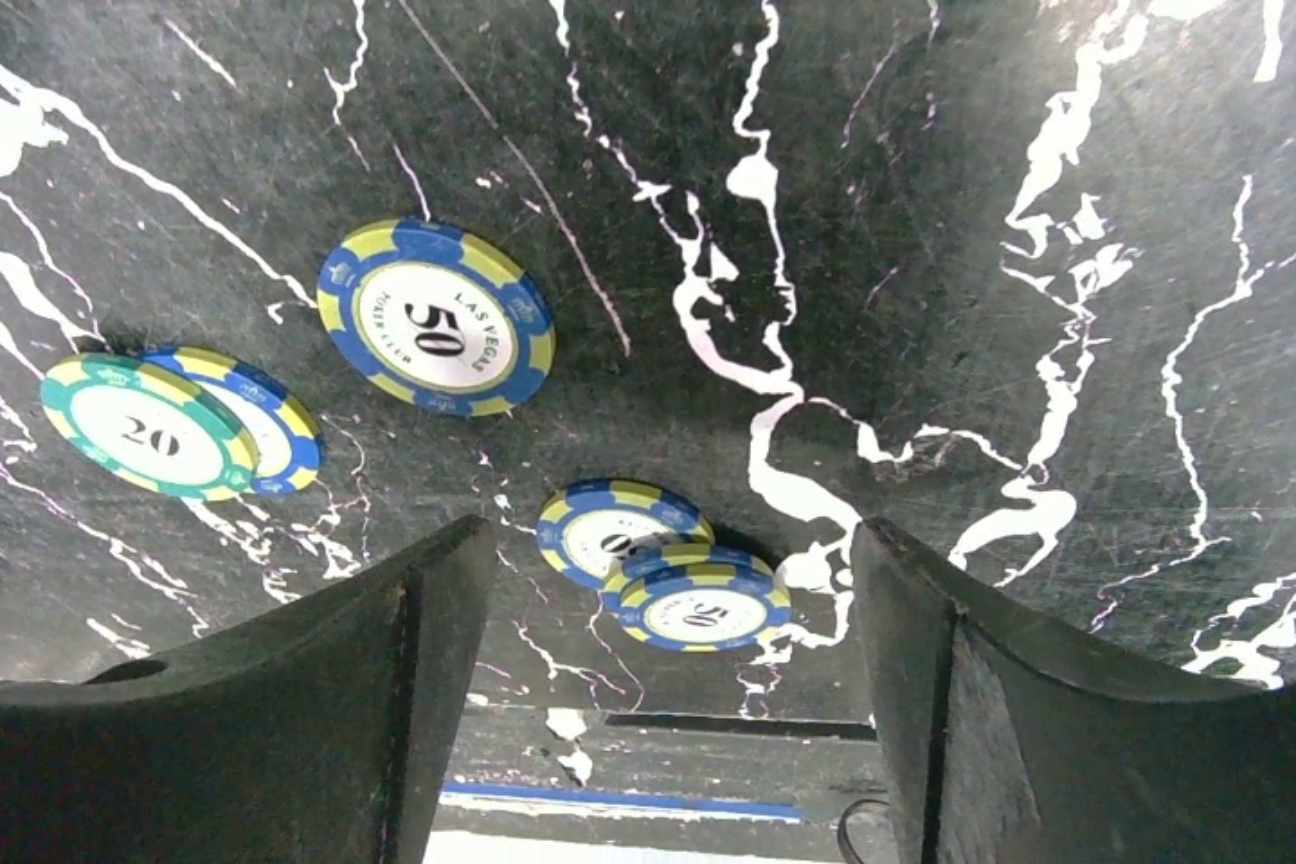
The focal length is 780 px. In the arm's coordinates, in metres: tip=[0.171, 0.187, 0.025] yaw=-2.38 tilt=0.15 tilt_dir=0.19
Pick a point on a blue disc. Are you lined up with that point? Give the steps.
Blue disc: pixel (434, 310)
Spot straight below the gripper: (677, 479)
Error right in the image ≈ -0.038 m
Error up in the image ≈ 0.042 m
Image right, in the arm's axes = (cos(yaw), sin(yaw)) = (cos(-2.38), sin(-2.38)) = (-0.724, -0.690)
Image up, in the arm's axes = (-sin(yaw), cos(yaw)) = (0.690, -0.724)
Move = error right × image right + error up × image up = -0.038 × (-0.724, -0.690) + 0.042 × (0.690, -0.724) = (0.056, -0.004) m
Goal = tip + move = (0.171, 0.187) + (0.056, -0.004) = (0.227, 0.183) m
Length of the move = √(0.056² + (-0.004)²) = 0.056 m
Lined up (within 0.02 m)? 0.056 ≥ 0.02, so no
